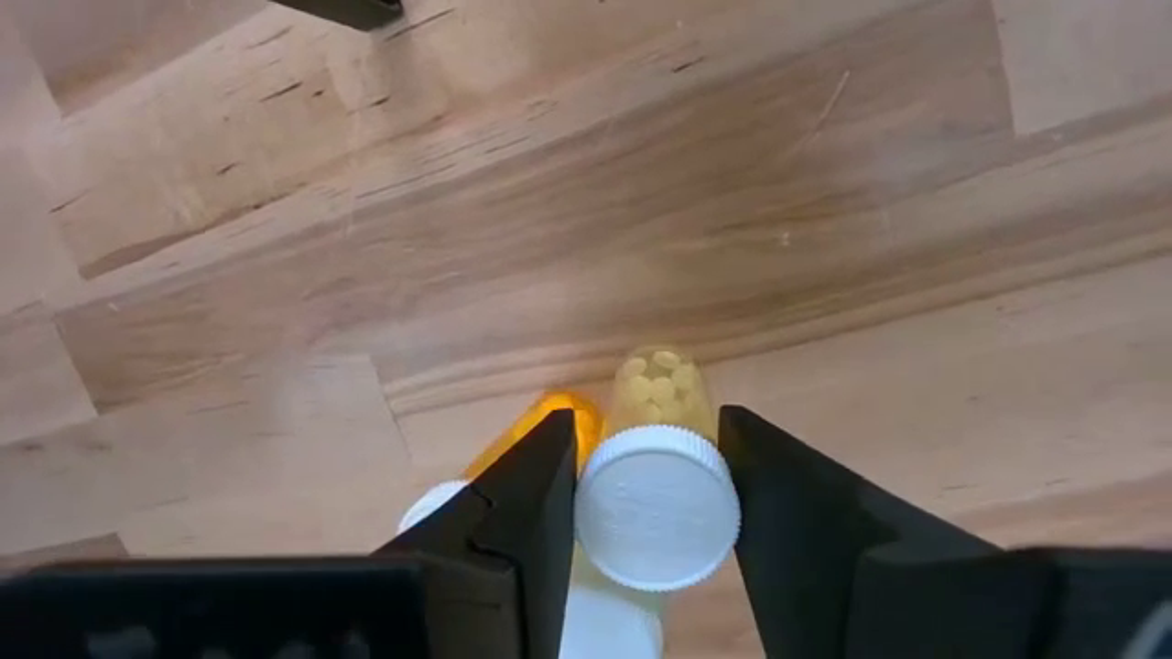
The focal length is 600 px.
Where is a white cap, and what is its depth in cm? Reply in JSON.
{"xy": [656, 506], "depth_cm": 8.8}
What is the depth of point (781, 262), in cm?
14.0
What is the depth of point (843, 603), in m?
0.062
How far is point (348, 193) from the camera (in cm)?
16.3
